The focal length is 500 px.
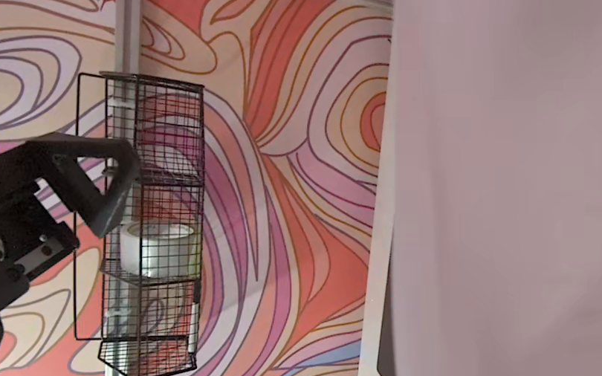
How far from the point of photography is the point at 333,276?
86.9 centimetres

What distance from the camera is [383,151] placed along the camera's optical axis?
791 mm

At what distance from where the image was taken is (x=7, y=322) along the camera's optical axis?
0.812m

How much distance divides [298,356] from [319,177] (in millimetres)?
292

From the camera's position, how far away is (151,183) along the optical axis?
0.779 metres

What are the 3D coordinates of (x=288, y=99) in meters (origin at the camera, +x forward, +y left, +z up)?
(0.847, 0.011, 0.127)

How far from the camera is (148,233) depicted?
2.379 feet

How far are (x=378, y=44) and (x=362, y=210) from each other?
0.261m

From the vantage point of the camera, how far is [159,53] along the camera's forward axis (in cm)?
82.5

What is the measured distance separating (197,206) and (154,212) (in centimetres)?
5.8

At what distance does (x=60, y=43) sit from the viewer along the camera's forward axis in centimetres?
80.5

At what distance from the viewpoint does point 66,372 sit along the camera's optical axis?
2.708 feet

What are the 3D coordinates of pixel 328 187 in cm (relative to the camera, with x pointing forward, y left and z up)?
(86.1, -5.1, -0.2)

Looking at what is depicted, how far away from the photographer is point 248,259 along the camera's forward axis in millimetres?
855

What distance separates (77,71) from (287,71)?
286 mm

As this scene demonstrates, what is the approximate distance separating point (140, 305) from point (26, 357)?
0.189 metres

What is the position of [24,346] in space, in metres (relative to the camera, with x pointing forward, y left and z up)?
(0.819, 0.389, -0.224)

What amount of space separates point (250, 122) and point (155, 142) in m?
0.139
